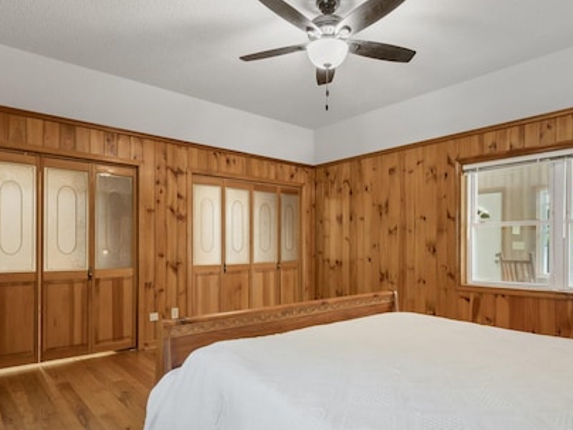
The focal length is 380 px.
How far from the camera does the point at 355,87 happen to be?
3932 millimetres

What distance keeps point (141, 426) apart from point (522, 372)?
7.26 ft

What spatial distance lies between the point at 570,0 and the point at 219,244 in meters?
3.92

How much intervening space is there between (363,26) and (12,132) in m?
3.14

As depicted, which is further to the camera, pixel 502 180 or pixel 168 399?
pixel 502 180

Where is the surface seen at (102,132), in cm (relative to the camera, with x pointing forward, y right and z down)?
(392, -184, -81)

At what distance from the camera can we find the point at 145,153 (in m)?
4.17

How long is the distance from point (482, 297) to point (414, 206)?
118cm

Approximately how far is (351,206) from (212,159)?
6.09 feet

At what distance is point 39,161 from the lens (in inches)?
141

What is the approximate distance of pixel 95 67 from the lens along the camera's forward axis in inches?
142

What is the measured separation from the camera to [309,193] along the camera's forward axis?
5.55 metres

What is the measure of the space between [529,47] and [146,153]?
371 cm

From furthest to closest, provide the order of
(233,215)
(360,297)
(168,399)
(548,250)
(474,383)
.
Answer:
(233,215) → (548,250) → (360,297) → (168,399) → (474,383)

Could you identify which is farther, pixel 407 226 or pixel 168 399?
pixel 407 226

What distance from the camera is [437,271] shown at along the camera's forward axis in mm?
3858

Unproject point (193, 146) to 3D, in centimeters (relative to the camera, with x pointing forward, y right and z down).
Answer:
(448, -107, -77)

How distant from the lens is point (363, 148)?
187 inches

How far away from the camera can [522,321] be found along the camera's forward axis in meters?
3.26

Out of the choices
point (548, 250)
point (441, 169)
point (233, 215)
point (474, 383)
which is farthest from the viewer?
point (233, 215)

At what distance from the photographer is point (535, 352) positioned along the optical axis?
1.56 metres

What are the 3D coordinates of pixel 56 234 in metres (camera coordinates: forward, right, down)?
(3.66, -2.20, 0.21)
